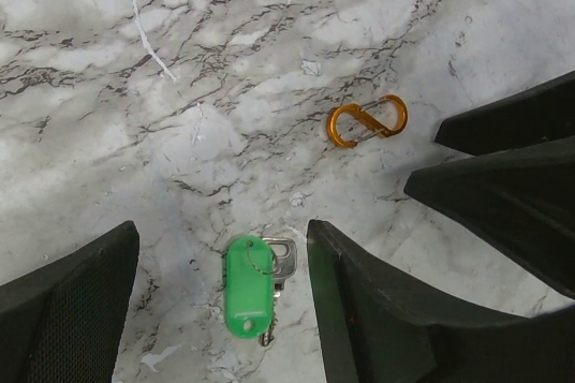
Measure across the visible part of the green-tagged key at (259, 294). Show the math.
True size ~ 5.1 cm
Edge pixels: (259, 237), (259, 341)
Apparent size = 341 - 237 = 104 px
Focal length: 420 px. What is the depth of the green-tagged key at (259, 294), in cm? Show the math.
Distance from the camera = focal length * true size / apparent size = 420 * 5.1 / 104 = 20.6 cm
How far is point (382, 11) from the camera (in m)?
0.235
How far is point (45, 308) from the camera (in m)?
0.077
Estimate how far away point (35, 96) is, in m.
0.169
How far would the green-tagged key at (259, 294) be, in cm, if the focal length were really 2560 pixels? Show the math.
Distance from the camera = focal length * true size / apparent size = 2560 * 5.1 / 104 = 125.5 cm
